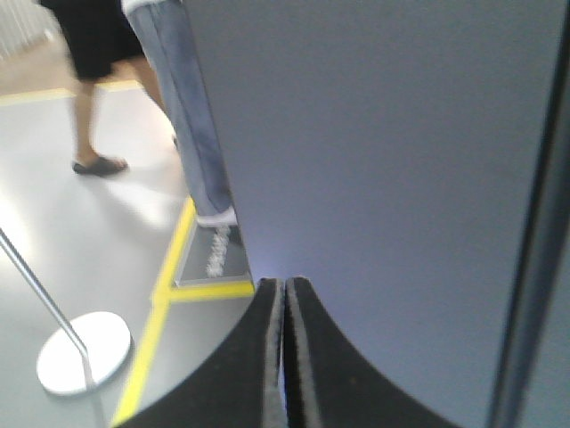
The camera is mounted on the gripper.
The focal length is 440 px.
In three-dimensional space, how far apart are the point at column 70, row 220 and the point at column 386, row 18?
Answer:
It comes to 199.9 cm.
For the point at column 29, row 221 and the point at column 472, row 269, how much farther from the camera is the first?
Answer:
Just about 152.0 cm.
The point at column 109, row 210 — depth?
Answer:
About 209.3 cm.
Give the depth of the point at column 254, row 359 relative to the camera.
Answer:
Depth: 7.8 cm.
Straight-line distance, the point at column 109, row 210 to the point at column 410, row 156?
Answer:
They're about 184.7 cm apart.
Check whether the distance from the camera to the point at column 410, row 156 is below 100 cm. Write 1 for yes and 0 for no.
Answer:
1
Could you check if the point at column 70, row 220 is closer to the camera than 430 cm? Write 1 for yes and 0 for no.
Answer:
1
